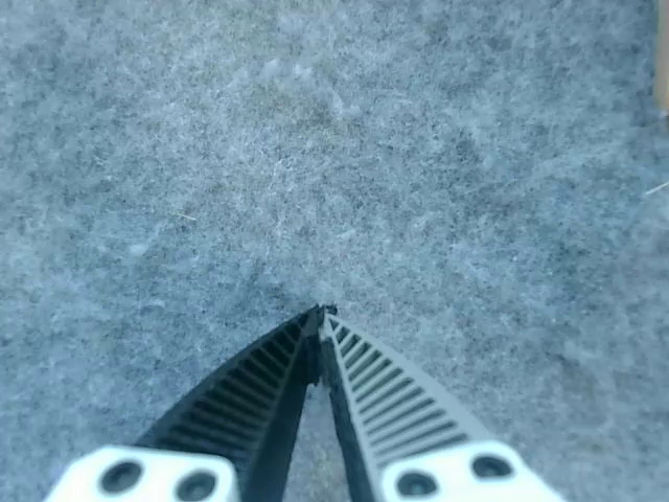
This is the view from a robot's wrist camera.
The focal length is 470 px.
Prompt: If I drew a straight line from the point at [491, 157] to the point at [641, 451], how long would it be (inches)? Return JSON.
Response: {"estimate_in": 3.4}

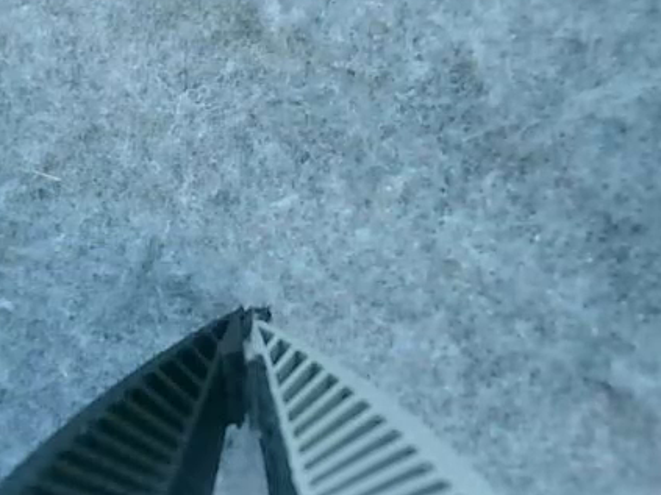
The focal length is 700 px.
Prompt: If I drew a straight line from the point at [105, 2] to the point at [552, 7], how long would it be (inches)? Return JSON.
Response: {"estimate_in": 3.4}

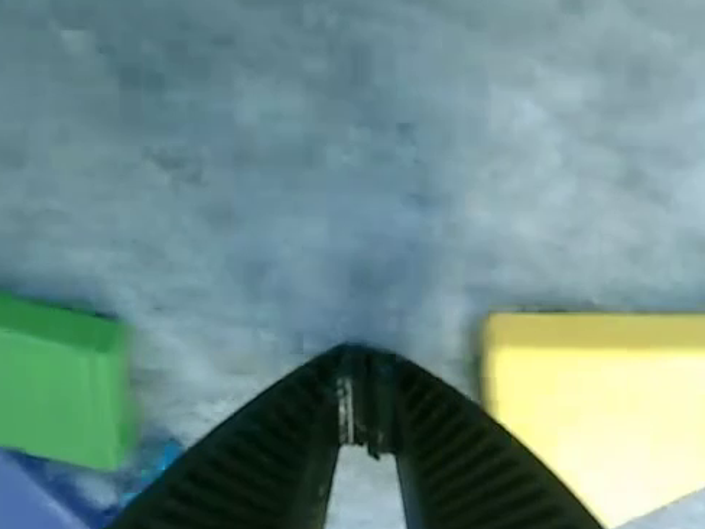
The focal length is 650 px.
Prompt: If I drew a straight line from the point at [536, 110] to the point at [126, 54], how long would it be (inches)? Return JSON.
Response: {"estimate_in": 2.2}

